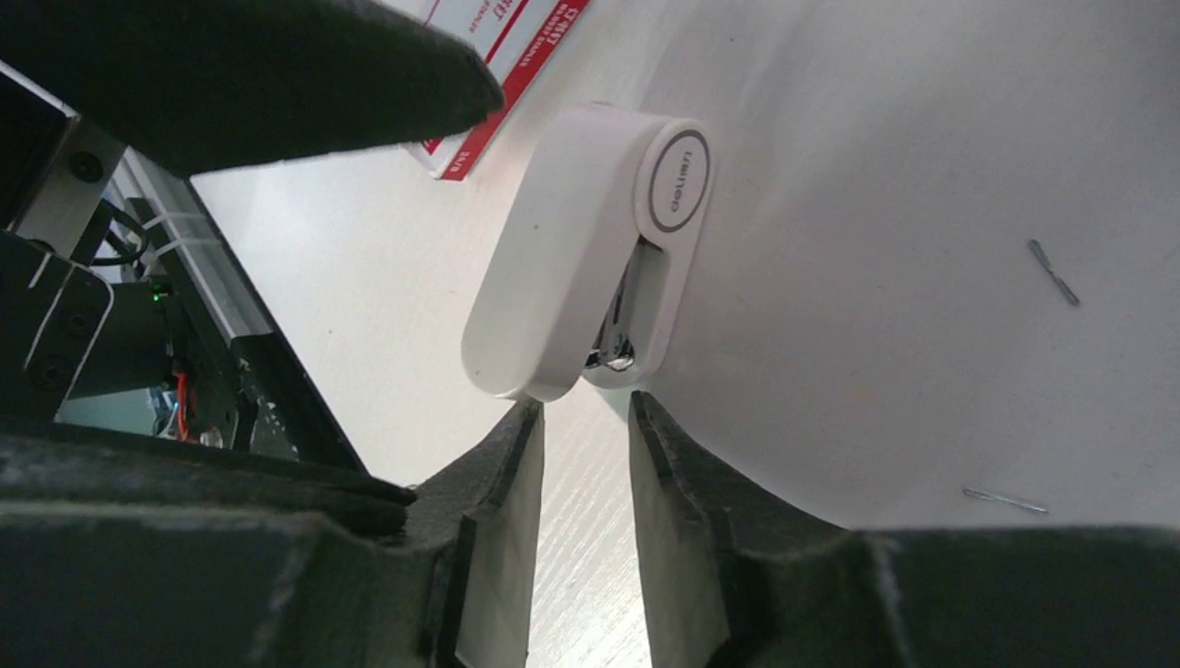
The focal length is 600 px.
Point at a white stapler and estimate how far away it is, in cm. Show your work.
Position in the image: (575, 306)
Edge pixels: (548, 400), (630, 111)
Size in pixels = √((630 - 548)² + (400 - 111)²) = 300 px
Actual size ≈ 5.9 cm
Distance from the camera = focal length · actual size / size in pixels = 600 · 5.9 / 300 = 11.8 cm
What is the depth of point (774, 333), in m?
0.127
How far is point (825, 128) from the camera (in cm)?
11.5
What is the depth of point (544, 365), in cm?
11.4
